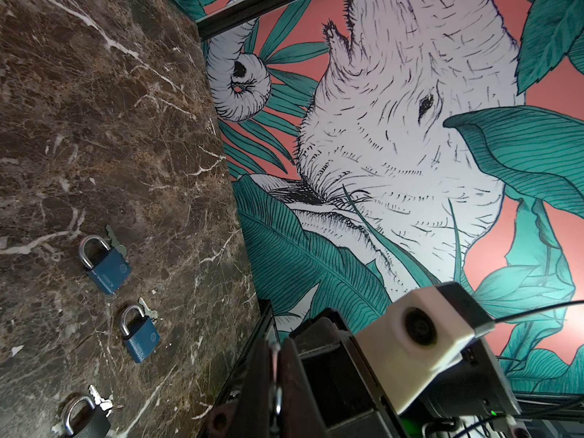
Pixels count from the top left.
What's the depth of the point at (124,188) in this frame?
31.0 centimetres
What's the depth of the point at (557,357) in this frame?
63.1 centimetres
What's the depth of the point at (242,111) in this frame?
65.5 centimetres
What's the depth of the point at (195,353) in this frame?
40.2 centimetres
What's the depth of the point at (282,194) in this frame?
67.8 centimetres
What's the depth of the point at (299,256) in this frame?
70.3 centimetres
